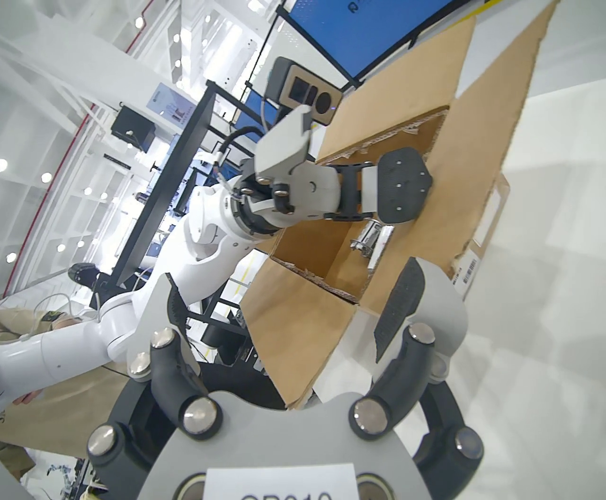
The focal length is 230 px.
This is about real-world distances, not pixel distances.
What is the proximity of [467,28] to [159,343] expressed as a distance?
15.65 inches

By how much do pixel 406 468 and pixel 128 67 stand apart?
15.965ft

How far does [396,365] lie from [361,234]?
385 millimetres

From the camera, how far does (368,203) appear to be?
194 millimetres

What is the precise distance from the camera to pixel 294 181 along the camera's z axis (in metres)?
0.18

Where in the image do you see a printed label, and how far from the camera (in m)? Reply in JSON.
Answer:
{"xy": [468, 270], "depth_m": 0.287}

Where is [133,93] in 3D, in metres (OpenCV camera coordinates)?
(-2.496, -2.340, 3.247)

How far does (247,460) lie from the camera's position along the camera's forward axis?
5.1 cm

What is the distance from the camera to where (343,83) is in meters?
2.53

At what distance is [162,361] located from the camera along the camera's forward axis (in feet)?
0.23

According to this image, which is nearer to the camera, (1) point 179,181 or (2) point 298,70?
(2) point 298,70

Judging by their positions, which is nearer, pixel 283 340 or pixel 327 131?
pixel 283 340

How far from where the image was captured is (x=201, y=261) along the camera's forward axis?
0.30 meters

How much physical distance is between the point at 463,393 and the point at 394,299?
266mm

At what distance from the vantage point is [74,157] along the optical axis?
403.0 cm

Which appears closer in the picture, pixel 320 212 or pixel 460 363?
pixel 320 212

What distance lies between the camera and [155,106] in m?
3.38

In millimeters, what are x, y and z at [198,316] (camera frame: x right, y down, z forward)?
(-365, 250, 828)
